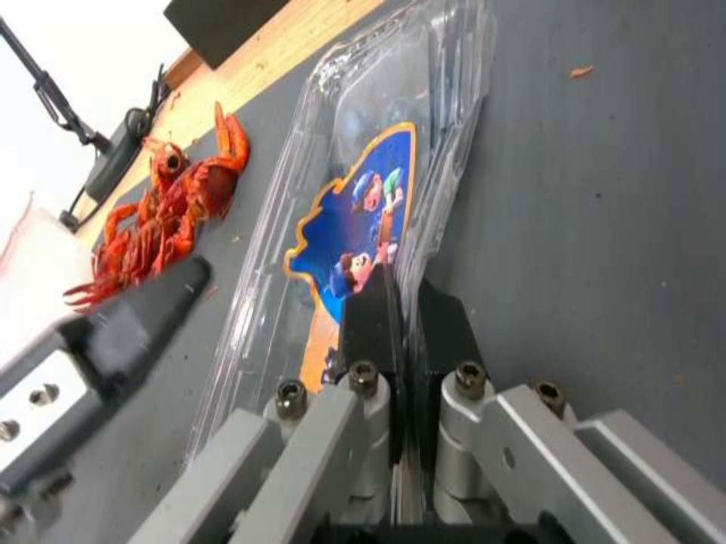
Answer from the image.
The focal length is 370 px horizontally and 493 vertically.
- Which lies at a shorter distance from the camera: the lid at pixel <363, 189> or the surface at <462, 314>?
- The surface at <462, 314>.
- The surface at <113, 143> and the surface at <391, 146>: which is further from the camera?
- The surface at <113, 143>.
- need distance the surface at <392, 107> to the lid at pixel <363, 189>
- ~32mm.
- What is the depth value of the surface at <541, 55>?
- ~158mm.
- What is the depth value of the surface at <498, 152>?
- ~151mm.
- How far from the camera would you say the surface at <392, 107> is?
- ~163mm.
